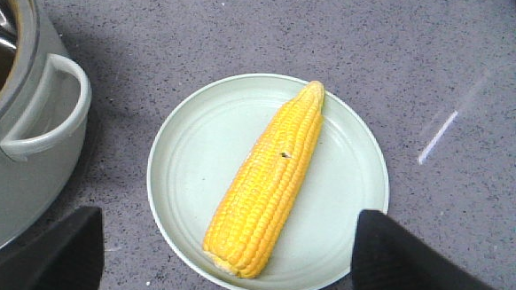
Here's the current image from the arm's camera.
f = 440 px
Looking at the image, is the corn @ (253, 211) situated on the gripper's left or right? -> For the corn @ (253, 211), it's right.
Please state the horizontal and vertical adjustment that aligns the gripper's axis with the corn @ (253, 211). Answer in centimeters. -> In the gripper's own frame, pointing the fingers straight at the corn @ (253, 211) calls for a shift of 1.7 cm to the right and 9.7 cm down.
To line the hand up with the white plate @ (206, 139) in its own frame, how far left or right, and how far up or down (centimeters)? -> Move 2.1 cm to the left and 7.7 cm down.
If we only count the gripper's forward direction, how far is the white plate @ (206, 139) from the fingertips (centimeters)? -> 26.1 cm in the pointing direction.
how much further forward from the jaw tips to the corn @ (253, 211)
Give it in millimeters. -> 172 mm.
